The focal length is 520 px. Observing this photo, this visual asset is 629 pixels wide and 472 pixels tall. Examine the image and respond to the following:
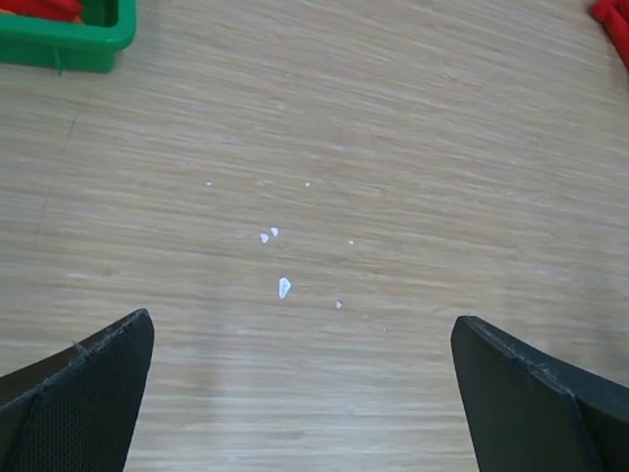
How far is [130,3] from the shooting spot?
353 millimetres

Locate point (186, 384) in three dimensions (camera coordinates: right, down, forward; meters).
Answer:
(-0.088, 0.103, 0.351)

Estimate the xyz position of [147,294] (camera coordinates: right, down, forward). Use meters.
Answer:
(-0.117, 0.041, 0.359)

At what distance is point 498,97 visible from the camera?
53.5 centimetres

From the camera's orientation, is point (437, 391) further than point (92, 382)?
Yes

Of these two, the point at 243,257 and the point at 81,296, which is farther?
the point at 243,257

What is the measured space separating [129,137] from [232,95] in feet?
0.301

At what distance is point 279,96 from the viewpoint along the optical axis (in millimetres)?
442

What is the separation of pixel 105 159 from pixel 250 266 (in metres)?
0.131

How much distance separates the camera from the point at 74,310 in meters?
0.340

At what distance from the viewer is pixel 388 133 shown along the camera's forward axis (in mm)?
472

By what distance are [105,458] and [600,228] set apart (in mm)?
550

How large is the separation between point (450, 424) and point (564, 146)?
12.78 inches

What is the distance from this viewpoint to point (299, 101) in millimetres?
448

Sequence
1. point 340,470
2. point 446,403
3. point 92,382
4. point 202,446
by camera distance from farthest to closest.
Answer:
1. point 446,403
2. point 340,470
3. point 202,446
4. point 92,382

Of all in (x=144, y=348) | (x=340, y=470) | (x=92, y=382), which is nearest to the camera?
(x=92, y=382)

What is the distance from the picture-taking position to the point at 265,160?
0.421 metres

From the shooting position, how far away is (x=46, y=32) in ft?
1.062

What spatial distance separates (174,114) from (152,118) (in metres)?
0.017

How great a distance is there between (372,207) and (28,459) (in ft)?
1.248

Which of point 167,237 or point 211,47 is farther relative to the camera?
point 211,47

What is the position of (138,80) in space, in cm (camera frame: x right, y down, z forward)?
(-13.6, -11.9, 40.2)

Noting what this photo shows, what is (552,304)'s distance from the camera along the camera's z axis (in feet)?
1.584
